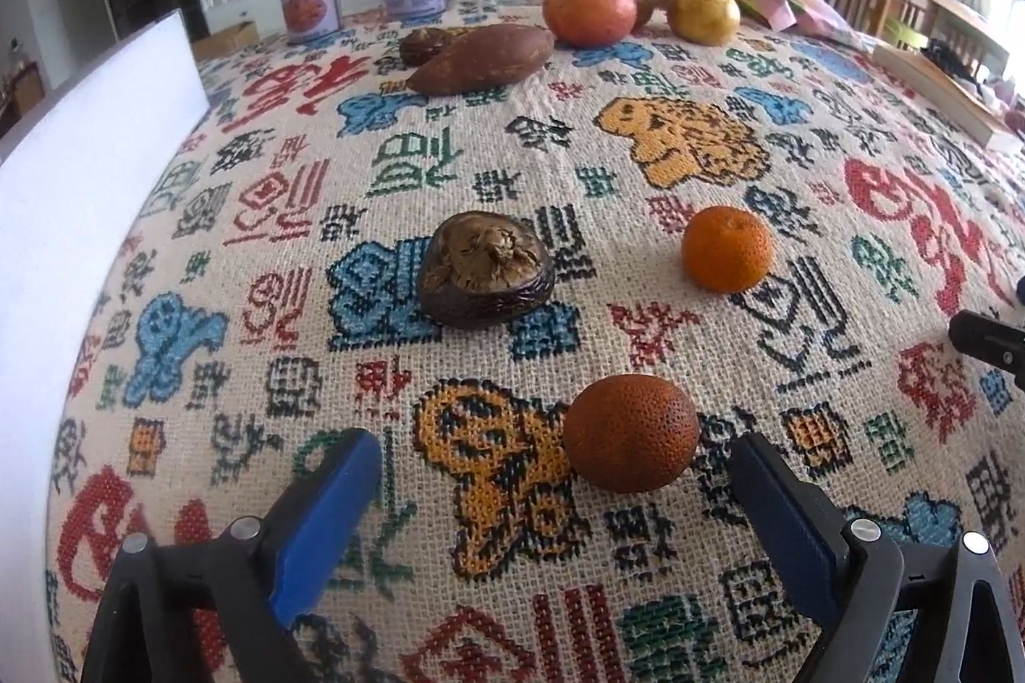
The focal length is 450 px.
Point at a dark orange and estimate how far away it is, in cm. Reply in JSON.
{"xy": [631, 433], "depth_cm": 9.2}
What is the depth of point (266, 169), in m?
0.202
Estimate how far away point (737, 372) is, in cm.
13.2
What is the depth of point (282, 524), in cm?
6.6
